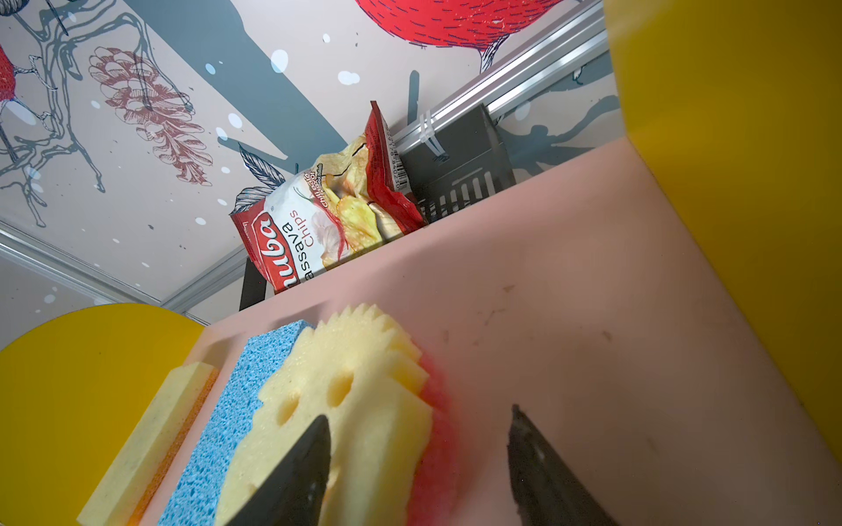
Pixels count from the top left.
[INFO] jaw tip to the black slotted tray at (459, 182) distance: 27.2 cm
